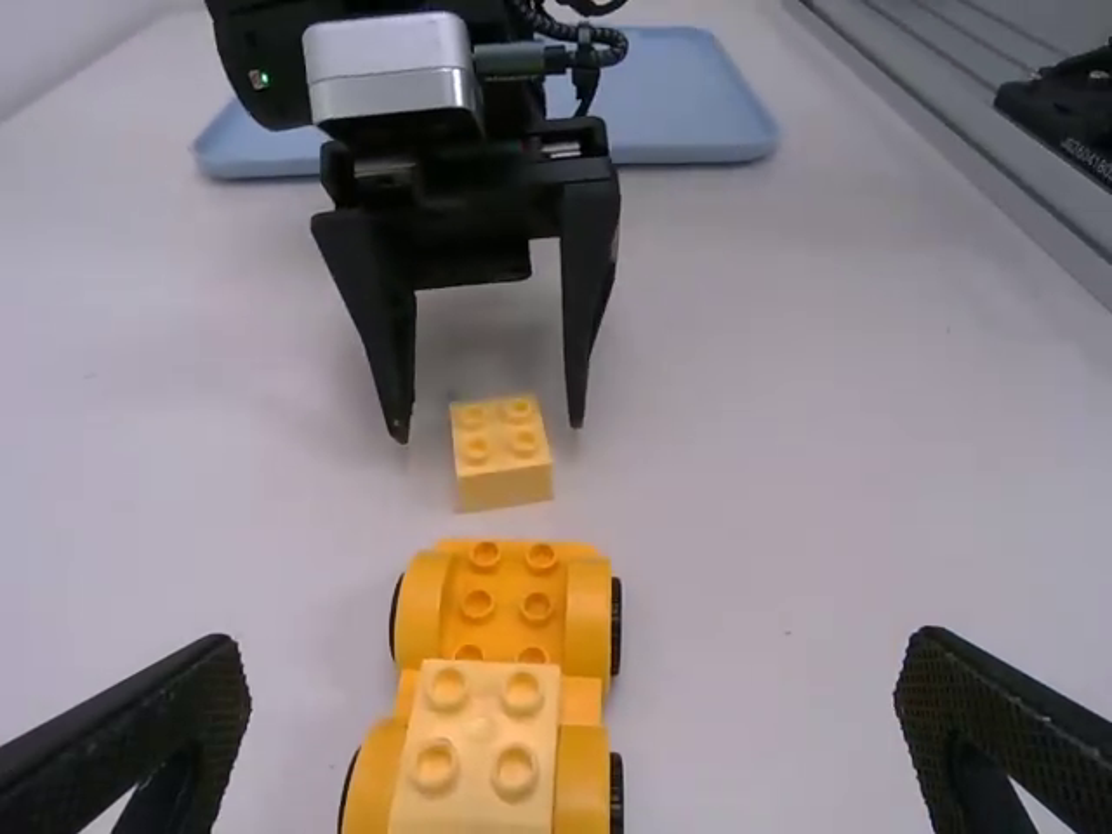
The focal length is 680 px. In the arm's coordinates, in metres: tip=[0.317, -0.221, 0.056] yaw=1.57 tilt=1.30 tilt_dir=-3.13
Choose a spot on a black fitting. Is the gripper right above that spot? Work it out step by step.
Black fitting: pixel (1065, 119)
Going straight down, the gripper lands at: (595, 816)
Offset right in the image ≈ 0.259 m
Offset up in the image ≈ 0.321 m
Image right, in the arm's axes = (cos(yaw), sin(yaw)) = (cos(1.57), sin(1.57)) = (0.001, 1.000)
Image up, in the arm's axes = (-sin(yaw), cos(yaw)) = (-1.000, 0.001)
Move = offset right * image right + offset up * image up = 0.259 * (0.001, 1.000) + 0.321 * (-1.000, 0.001) = (-0.321, 0.259) m
Target = tip + move = (0.317, -0.221) + (-0.321, 0.259) = (-0.004, 0.038) m
Length of the move = sqrt((-0.321)^2 + 0.259^2) = 0.412 m
Lined up (within 0.02 m)? 0.412 >= 0.02, so no
